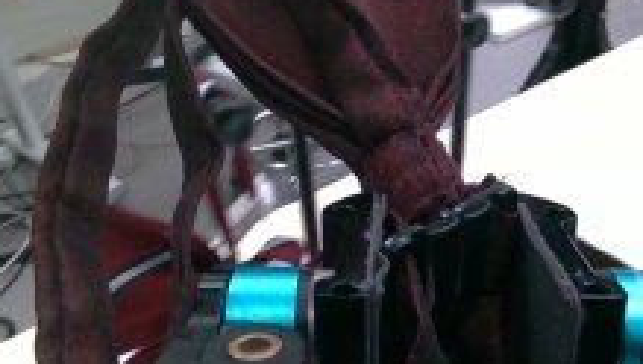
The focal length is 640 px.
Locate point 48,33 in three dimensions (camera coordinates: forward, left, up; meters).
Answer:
(1.708, 0.686, 0.373)

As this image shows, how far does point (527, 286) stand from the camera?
0.086 meters

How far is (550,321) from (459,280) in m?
0.018

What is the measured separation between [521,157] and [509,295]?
1.307ft

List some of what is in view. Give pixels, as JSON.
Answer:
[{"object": "tie", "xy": [347, 27]}]

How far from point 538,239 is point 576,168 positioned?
398 millimetres

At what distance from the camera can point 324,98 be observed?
9.8 centimetres

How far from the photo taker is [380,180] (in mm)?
97

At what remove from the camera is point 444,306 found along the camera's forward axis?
92 mm

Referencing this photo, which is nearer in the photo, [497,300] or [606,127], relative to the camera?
[497,300]

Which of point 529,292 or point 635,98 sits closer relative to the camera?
point 529,292

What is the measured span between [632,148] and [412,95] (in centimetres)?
43.0

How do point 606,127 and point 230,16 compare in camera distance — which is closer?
point 230,16

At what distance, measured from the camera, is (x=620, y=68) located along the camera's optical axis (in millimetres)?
603

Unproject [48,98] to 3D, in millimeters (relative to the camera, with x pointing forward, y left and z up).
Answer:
(2130, 860, 262)

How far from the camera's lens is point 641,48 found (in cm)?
63.5

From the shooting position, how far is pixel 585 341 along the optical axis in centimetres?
7.0

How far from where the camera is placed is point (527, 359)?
8.4 centimetres
